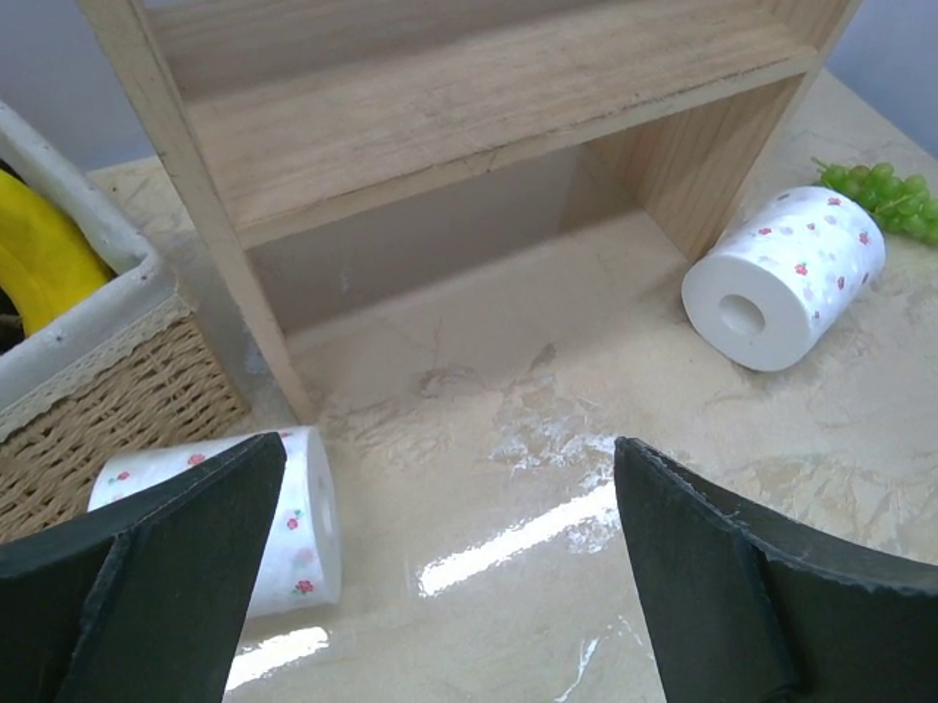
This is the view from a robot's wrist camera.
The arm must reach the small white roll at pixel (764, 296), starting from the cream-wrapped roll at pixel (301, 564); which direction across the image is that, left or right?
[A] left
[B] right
B
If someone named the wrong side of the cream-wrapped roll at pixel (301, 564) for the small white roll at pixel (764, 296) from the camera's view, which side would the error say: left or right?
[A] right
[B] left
B
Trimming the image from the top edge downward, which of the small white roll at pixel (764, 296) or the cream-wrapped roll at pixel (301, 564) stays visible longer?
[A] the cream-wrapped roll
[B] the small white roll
A
